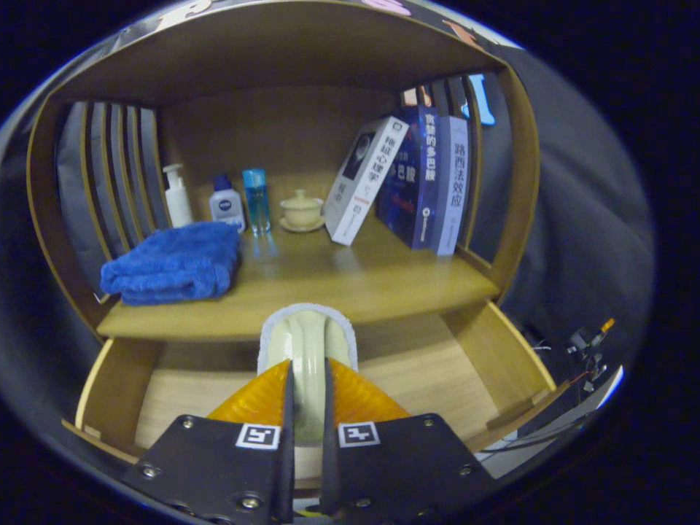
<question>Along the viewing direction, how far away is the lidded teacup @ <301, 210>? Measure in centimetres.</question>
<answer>40.1 cm</answer>
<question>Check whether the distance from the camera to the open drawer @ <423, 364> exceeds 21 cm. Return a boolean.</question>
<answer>true</answer>
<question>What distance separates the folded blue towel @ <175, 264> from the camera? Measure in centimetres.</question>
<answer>21.3 cm</answer>
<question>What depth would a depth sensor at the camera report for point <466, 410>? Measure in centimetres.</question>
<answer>22.8 cm</answer>
